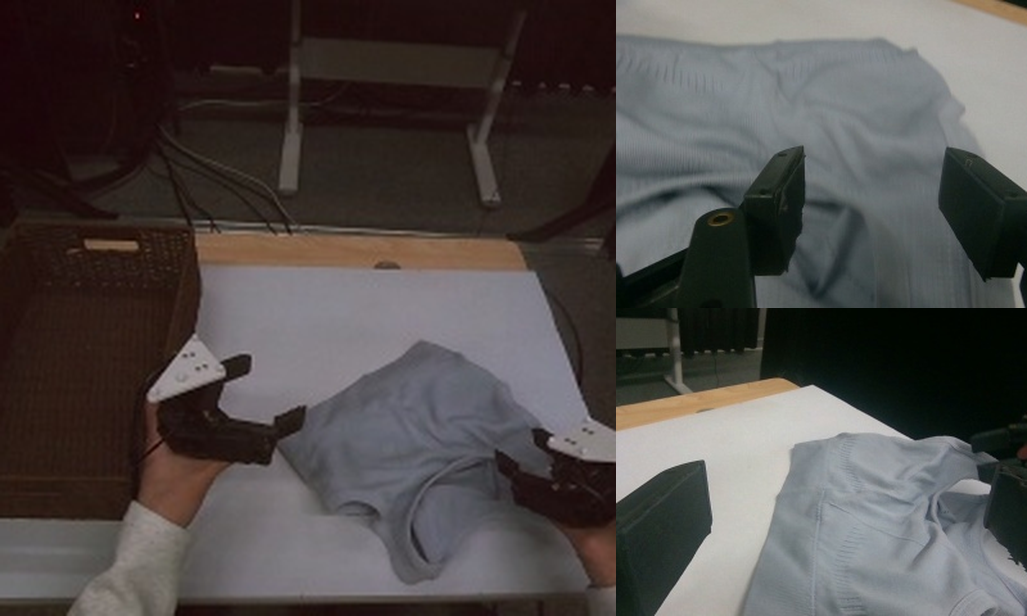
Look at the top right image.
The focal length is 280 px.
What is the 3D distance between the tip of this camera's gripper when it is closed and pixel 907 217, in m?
0.091

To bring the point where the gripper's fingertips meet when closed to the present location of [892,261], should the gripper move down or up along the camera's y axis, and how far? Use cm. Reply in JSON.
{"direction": "down", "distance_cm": 6.0}

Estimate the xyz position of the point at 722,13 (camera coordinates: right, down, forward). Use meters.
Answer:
(-0.108, -0.156, 0.318)

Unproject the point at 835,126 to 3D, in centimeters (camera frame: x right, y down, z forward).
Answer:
(1.1, -2.2, 22.3)

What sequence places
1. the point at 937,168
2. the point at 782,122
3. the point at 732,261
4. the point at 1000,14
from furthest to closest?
the point at 1000,14, the point at 782,122, the point at 937,168, the point at 732,261

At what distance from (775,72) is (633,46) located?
12.8 centimetres

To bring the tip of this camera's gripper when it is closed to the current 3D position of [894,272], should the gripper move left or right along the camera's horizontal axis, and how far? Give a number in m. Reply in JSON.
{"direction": "right", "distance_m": 0.026}

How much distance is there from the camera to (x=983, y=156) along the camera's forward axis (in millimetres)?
223

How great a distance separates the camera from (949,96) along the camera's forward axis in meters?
0.253

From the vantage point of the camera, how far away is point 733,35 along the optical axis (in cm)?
29.7

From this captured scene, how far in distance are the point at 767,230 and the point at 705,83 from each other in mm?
211

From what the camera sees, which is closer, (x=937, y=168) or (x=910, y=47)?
(x=937, y=168)

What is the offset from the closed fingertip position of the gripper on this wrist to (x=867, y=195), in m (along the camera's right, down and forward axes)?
(0.014, 0.023, 0.083)

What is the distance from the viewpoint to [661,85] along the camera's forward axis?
24.2 cm

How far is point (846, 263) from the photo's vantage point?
0.564 ft

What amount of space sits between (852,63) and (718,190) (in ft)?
0.557

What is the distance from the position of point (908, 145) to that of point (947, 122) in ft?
0.164

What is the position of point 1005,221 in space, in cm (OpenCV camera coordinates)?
(4.5, 1.6, 6.4)

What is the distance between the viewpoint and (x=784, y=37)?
300mm

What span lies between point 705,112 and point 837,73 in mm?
120

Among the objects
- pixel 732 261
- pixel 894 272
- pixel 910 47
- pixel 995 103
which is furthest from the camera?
pixel 910 47

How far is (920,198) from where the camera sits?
0.193m

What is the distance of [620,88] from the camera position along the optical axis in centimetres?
23.5

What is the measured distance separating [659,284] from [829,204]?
135 millimetres

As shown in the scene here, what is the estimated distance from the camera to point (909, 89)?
254 mm

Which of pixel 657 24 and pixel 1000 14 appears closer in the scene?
pixel 657 24

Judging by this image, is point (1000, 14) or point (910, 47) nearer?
point (910, 47)
